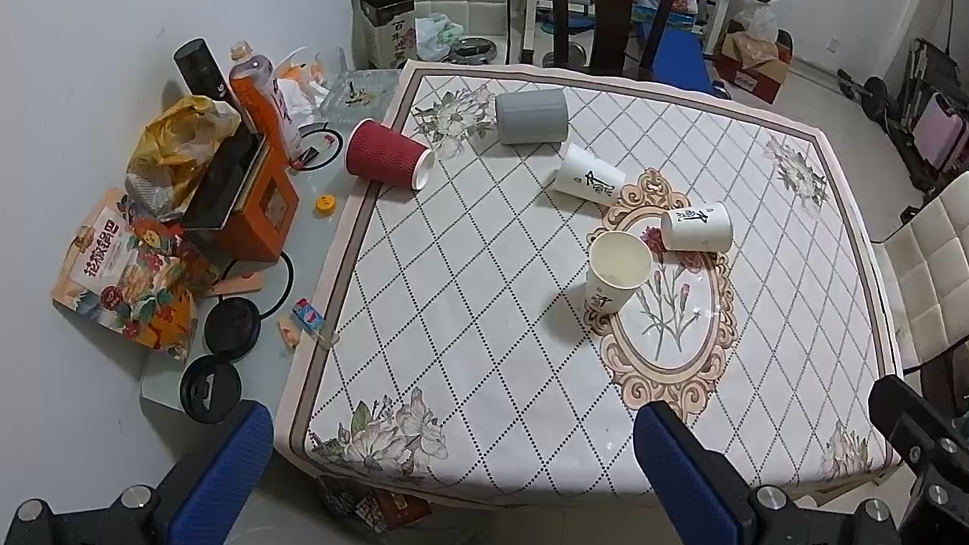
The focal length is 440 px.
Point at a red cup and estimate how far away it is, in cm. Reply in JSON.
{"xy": [385, 155], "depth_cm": 58.9}
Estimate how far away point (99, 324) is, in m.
0.448
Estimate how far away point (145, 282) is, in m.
0.460
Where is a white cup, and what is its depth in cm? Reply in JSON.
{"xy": [620, 265], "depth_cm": 46.1}
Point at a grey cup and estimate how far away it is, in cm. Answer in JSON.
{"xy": [528, 117], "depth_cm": 60.8}
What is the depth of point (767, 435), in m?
0.417
